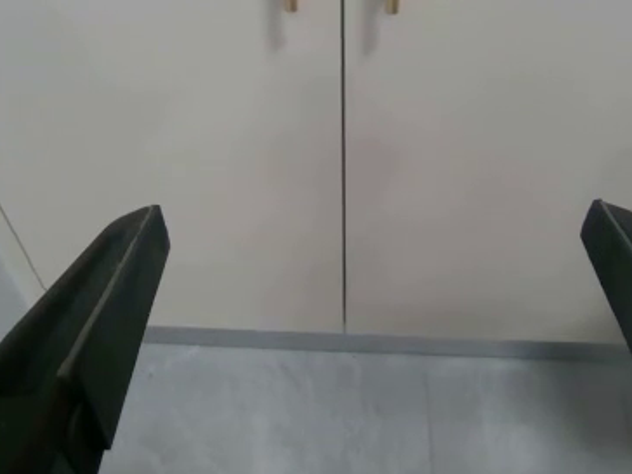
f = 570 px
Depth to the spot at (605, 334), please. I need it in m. 0.75 meters.
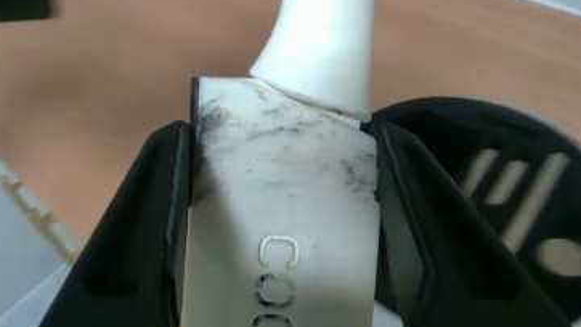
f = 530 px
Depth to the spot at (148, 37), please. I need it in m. 0.71 meters.
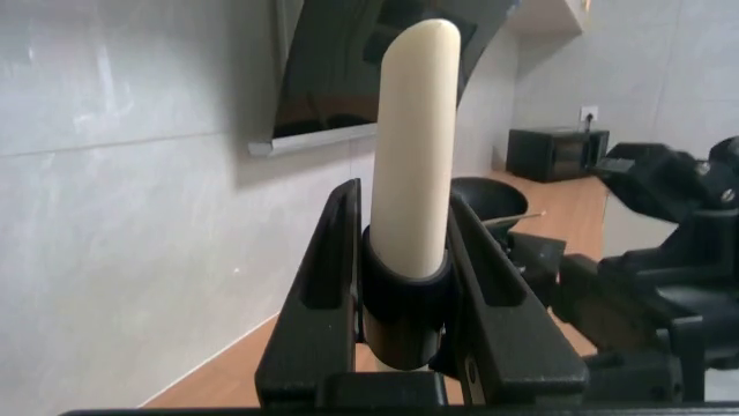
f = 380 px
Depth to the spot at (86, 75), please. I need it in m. 0.43 meters.
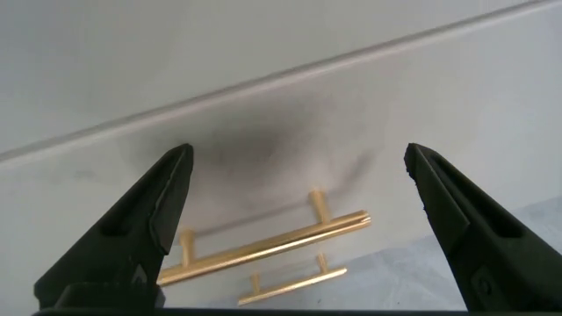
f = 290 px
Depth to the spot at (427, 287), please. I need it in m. 0.51 meters.
